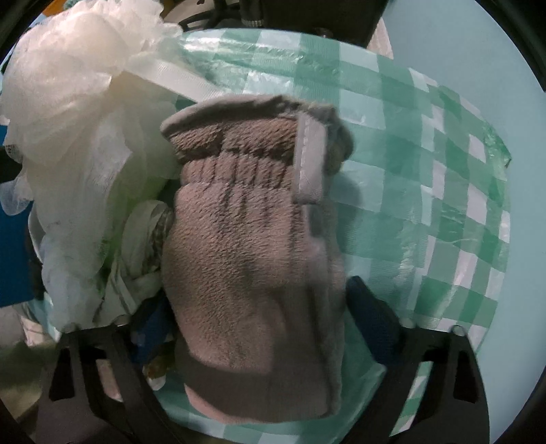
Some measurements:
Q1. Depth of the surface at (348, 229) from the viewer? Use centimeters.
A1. Around 12.0 centimeters.

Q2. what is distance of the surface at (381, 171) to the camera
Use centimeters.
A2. About 12.0 centimeters.

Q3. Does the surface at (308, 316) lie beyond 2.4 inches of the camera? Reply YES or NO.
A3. YES.

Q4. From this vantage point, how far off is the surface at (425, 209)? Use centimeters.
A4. About 11.6 centimeters from the camera.

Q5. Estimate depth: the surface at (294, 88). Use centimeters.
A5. That's 12.5 centimeters.

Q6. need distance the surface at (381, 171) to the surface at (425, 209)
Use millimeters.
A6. About 45 millimeters apart.

